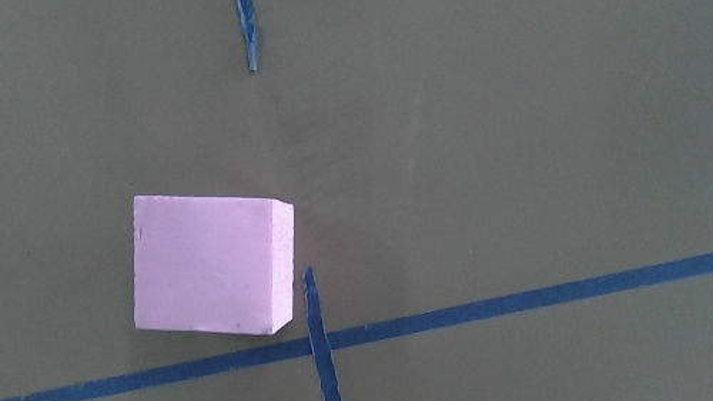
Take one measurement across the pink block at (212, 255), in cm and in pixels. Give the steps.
True size ≈ 5.7 cm
Edges: (211, 329), (214, 197)
Size in the image = √((214 − 211)² + (329 − 197)²) = 132 px
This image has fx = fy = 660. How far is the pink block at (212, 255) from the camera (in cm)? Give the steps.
Depth = focal length × true size / size in the image = 660 × 5.7 / 132 = 28.5 cm
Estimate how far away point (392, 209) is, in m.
0.337
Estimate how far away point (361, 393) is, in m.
0.344
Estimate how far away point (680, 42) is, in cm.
32.0
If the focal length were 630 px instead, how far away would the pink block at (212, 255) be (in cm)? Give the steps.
Depth = focal length × true size / size in the image = 630 × 5.7 / 132 = 27.2 cm
